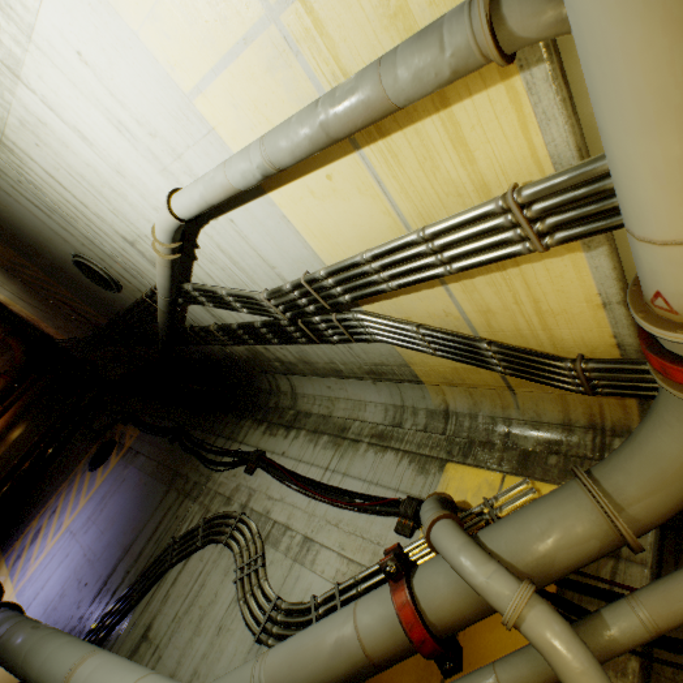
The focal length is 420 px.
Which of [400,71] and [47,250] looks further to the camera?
[47,250]

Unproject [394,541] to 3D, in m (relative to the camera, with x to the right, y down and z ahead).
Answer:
(0.55, 2.04, 4.24)

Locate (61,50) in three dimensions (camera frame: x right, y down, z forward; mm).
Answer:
(-2074, -2176, 3220)

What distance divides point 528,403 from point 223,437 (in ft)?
17.8

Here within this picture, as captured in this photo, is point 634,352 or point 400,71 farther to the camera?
point 634,352

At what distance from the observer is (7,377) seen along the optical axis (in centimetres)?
1429

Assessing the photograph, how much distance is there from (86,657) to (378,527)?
10.0 feet

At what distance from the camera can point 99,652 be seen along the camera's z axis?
421cm

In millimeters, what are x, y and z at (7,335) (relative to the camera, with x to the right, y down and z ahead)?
(-10992, -200, 14359)

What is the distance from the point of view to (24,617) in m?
5.55

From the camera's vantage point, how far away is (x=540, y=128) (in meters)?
2.02

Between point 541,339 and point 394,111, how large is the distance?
6.92 feet

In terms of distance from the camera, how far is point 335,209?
318 centimetres

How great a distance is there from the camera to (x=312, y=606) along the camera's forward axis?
13.8 ft

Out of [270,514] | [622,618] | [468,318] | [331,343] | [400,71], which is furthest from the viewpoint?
[270,514]

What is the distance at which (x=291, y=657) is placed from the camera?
3316 millimetres

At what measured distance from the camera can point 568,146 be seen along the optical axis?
2.02 metres

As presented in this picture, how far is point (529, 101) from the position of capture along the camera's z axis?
195 cm

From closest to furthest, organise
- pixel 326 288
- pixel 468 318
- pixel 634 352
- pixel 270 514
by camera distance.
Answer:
pixel 634 352, pixel 468 318, pixel 326 288, pixel 270 514

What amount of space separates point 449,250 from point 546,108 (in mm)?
1014

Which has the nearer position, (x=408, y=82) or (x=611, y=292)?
(x=408, y=82)

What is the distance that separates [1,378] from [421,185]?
16.7 m

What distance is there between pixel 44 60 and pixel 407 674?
5728 millimetres
